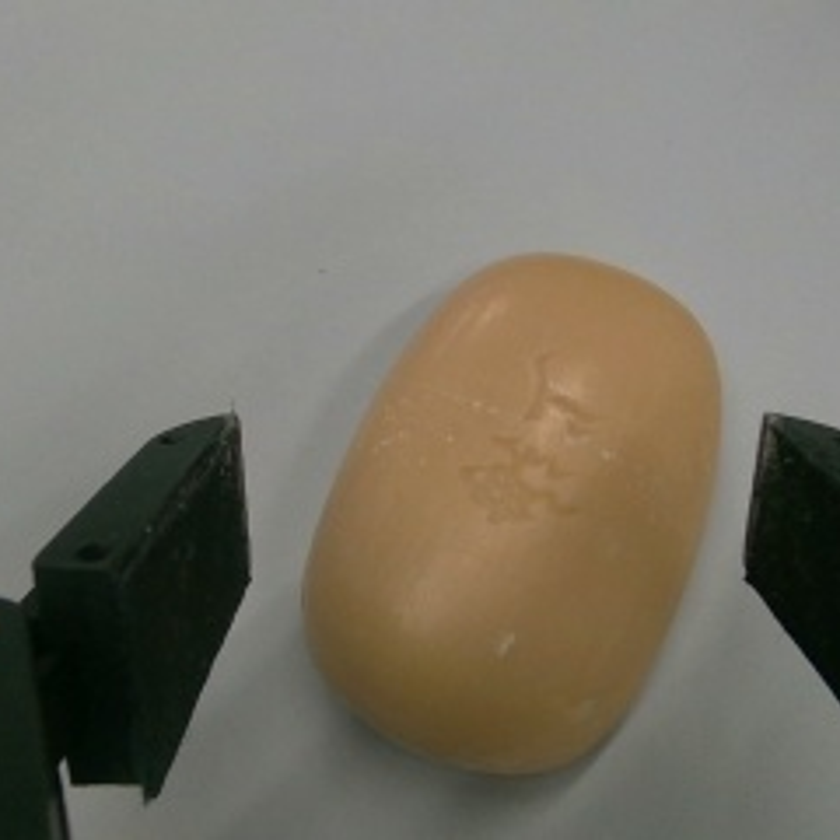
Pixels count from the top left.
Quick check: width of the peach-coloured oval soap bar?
About 5.6 centimeters
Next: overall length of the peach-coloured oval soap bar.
About 8.8 centimeters
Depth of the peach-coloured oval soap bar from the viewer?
About 11.1 centimeters
